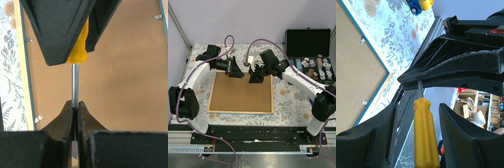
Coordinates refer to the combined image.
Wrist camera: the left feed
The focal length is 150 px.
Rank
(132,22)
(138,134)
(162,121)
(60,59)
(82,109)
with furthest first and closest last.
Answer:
1. (132,22)
2. (162,121)
3. (82,109)
4. (60,59)
5. (138,134)

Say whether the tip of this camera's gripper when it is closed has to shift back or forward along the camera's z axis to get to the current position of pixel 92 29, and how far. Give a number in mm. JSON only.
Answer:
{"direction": "back", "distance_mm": 32}

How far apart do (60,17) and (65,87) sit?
262mm

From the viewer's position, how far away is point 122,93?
0.321m

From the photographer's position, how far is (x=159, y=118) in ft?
1.026

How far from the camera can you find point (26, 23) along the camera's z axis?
1.156ft

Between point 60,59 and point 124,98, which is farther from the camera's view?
point 124,98

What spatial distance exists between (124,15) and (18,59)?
0.262m

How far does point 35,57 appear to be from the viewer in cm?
34.2

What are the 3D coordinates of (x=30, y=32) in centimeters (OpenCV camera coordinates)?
(-12.6, -12.0, 34.9)

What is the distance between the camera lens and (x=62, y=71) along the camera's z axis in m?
0.334

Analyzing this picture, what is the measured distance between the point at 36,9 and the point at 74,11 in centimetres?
2.1

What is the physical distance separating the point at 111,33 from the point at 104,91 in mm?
128

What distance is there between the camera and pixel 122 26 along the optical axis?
1.096 ft

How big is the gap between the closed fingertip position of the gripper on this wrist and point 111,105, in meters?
0.186

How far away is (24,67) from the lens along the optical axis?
33.2 centimetres

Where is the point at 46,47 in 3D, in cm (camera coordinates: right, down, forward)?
(-2.1, -2.0, 8.3)

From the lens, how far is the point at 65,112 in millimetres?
109

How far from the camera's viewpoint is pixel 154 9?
0.334 m

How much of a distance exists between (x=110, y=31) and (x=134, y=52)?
70mm

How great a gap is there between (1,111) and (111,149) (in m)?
0.379

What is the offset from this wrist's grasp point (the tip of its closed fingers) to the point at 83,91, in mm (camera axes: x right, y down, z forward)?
(6, -5, 178)

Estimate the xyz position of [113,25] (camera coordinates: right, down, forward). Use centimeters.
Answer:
(6.5, -12.8, 33.5)

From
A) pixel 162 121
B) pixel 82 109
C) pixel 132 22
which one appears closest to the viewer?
pixel 82 109

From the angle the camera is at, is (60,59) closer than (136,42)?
Yes

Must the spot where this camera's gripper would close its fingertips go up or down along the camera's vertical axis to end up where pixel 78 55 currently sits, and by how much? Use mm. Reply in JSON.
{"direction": "up", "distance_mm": 39}
